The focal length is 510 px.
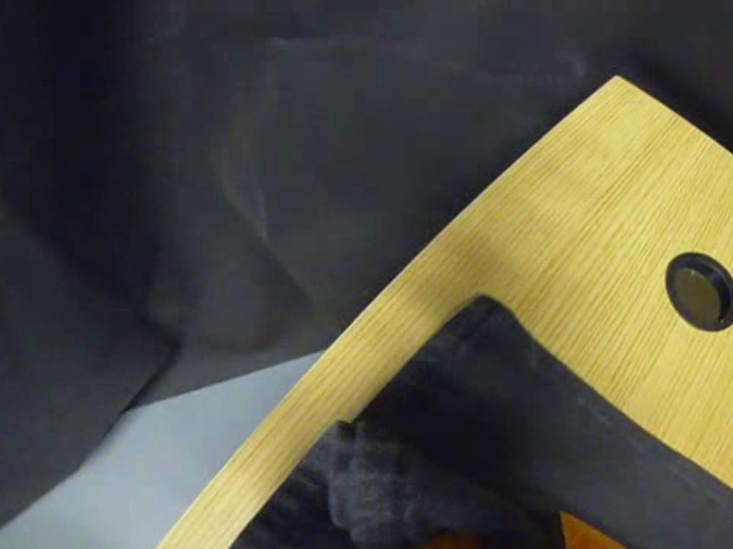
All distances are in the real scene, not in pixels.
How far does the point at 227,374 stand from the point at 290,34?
0.685m

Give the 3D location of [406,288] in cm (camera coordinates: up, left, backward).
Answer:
(-0.8, -2.0, -24.2)

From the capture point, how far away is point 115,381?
0.709 m

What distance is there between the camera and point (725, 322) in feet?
0.754

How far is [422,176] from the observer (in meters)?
0.489

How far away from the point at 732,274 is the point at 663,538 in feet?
0.617

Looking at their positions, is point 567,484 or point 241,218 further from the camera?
point 241,218

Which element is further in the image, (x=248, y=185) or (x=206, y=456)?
(x=206, y=456)

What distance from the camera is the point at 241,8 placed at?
0.382m

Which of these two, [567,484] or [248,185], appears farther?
[248,185]

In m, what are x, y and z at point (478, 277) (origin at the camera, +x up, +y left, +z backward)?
(-0.002, -0.056, -0.245)

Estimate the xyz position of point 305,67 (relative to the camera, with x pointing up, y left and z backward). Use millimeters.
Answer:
(215, 70, -429)

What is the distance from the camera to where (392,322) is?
9.17 inches

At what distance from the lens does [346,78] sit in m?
0.430

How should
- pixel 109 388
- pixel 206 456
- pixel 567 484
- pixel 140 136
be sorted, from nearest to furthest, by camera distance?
pixel 567 484
pixel 140 136
pixel 109 388
pixel 206 456

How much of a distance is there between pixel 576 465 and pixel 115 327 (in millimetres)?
635

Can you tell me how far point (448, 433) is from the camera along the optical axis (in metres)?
0.200

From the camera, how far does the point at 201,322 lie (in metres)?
0.731

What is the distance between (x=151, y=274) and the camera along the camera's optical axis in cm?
62.8

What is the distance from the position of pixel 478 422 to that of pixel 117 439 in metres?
0.947

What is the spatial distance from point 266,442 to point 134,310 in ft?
1.750

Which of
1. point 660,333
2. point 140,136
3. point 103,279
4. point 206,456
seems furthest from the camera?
point 206,456

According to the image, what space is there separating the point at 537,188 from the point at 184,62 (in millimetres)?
361
